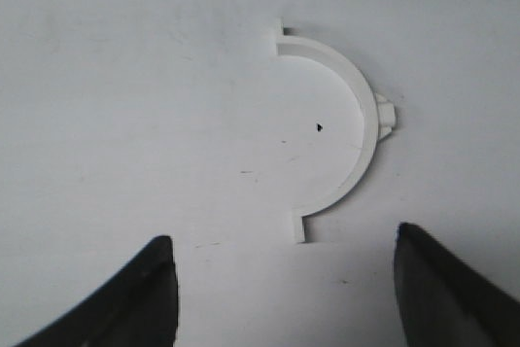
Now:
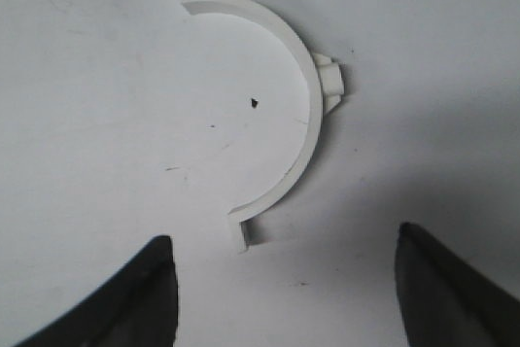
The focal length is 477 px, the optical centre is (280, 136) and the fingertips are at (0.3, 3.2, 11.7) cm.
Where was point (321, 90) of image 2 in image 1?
[377, 120]
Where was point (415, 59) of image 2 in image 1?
[452, 109]
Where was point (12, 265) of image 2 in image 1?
[100, 237]
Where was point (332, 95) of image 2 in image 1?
[386, 126]
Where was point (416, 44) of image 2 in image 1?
[454, 97]
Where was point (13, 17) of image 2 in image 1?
[137, 41]
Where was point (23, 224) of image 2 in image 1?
[116, 202]
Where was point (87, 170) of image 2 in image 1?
[176, 165]
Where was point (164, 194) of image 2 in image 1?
[237, 192]
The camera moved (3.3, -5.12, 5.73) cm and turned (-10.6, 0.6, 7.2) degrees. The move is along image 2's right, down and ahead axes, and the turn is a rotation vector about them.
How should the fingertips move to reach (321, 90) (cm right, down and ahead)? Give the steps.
Match in image 1: (377, 120)
Lens distortion: small
Without the rotation = (377, 120) rotated by (10.6, -0.6, -7.2) degrees = (366, 18)
Shift in y = 18 - 90 = -72 px
Pixels from centre = 18 - 136 = -118 px
Depth = (focal length * move down - pixels from centre * move ahead) / shift = (477 * (-5.12) - (-118) * 5.73) / (-72) = (-2442.24 - (-676.14)) / (-72) = -1766.1 / (-72) = 24.5 cm
Right of the camera = (x - centre x) * depth / focal length = (321 - 280) * 24.5 / 477 = 2.1 cm
Down from the camera = (y - centre y) * depth / focal length = (90 - 136) * 24.5 / 477 = -2.4 cm
From the fingertips = (right, down, depth) - fingertips = (2.1, -2.4, 24.5) - (0.3, 3.2, 11.7) = (1.8, -5.6, 12.8) cm
Between the fingers? no
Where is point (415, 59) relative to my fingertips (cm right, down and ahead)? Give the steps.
Match in image 1: (452, 109)
Lens distortion: small
Without the rotation = (452, 109) rotated by (10.6, -0.6, -7.2) degrees = (441, -3)
Shift in y = -3 - 59 = -62 px
Pixels from centre = -3 - 136 = -139 px
Depth = (focal length * move down - pixels from centre * move ahead) / shift = (477 * (-5.12) - (-139) * 5.73) / (-62) = (-2442.24 - (-796.47)) / (-62) = -1645.77 / (-62) = 26.5 cm
Right of the camera = (x - centre x) * depth / focal length = (415 - 280) * 26.5 / 477 = 7.5 cm
Down from the camera = (y - centre y) * depth / focal length = (59 - 136) * 26.5 / 477 = -4.3 cm
From the fingertips = (right, down, depth) - fingertips = (7.5, -4.3, 26.5) - (0.3, 3.2, 11.7) = (7.2, -7.5, 14.8) cm
Between the fingers? no
